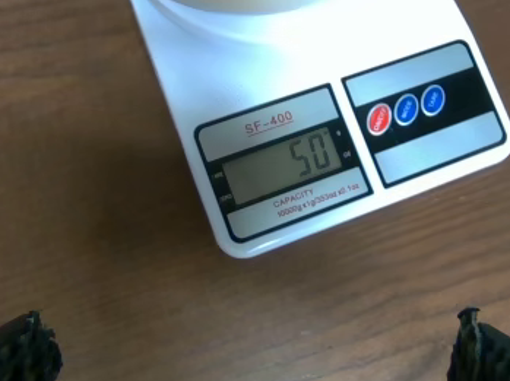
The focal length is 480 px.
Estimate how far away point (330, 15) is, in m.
0.226
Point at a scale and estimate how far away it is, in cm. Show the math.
Position in the image: (333, 101)
Edges: (173, 118), (461, 13)
Span in the image = √((461 − 173)² + (118 − 13)²) = 307 px
Actual span ≈ 15.1 cm
Depth = focal length × actual span / span in the image = 480 × 15.1 / 307 = 23.6 cm
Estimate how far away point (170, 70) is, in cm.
21.7
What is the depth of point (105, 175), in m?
0.226
